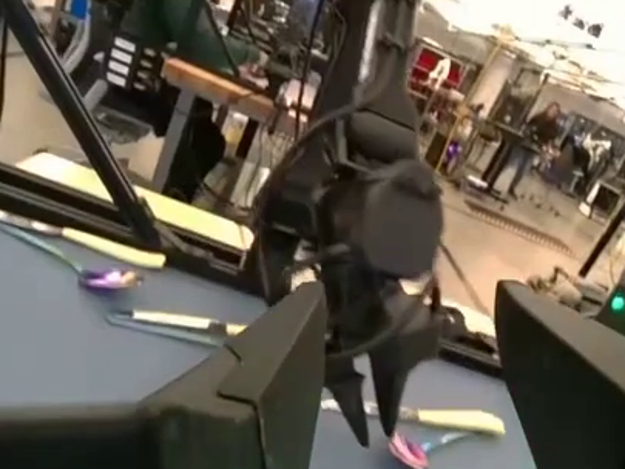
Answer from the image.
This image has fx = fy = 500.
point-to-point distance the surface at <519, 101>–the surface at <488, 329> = 4.80 m.
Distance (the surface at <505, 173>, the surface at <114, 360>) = 5.18 m.
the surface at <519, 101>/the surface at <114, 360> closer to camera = The surface at <114, 360>.
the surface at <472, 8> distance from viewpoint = 4.86 m.
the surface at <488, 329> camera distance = 0.75 m.
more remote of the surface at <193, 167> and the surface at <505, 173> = The surface at <505, 173>.
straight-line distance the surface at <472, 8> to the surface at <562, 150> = 1.69 m.
